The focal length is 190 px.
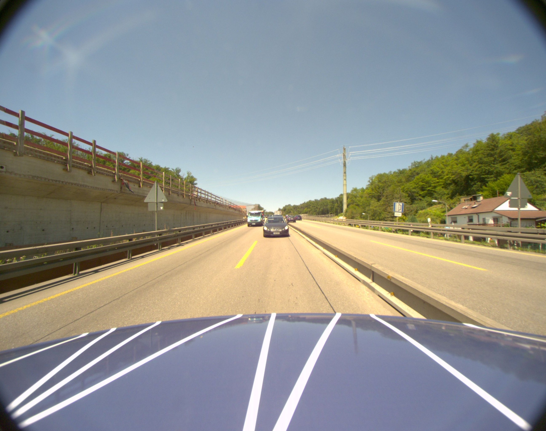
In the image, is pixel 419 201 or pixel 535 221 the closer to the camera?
pixel 535 221

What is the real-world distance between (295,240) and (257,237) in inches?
132

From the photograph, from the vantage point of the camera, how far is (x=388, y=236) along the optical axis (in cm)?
1394

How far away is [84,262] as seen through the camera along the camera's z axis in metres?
5.45

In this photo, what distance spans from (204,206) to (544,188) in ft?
214

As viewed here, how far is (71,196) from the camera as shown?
905 cm

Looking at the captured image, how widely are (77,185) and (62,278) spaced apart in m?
5.23

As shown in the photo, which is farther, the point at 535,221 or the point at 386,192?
the point at 386,192

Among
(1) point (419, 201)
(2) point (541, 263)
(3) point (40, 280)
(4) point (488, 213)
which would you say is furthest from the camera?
(1) point (419, 201)

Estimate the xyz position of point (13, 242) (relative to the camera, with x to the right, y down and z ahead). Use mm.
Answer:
(-10150, 984, 7468)

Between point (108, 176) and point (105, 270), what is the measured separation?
667cm

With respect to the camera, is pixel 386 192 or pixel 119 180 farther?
pixel 386 192

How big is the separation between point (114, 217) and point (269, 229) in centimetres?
988

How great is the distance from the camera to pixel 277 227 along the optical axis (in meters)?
13.4

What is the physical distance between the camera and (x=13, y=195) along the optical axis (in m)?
7.34

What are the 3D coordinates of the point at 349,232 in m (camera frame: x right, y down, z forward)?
(6.54, 1.33, 16.70)

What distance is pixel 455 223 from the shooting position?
41.0 meters

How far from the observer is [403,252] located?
26.4ft

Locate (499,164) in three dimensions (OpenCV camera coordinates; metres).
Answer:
(59.31, -13.88, 50.41)

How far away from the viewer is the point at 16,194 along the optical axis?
24.0ft

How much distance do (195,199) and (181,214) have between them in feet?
7.98

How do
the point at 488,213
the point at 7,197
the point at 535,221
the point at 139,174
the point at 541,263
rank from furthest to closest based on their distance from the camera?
the point at 488,213 → the point at 535,221 → the point at 139,174 → the point at 7,197 → the point at 541,263

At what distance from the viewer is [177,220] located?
20.1m
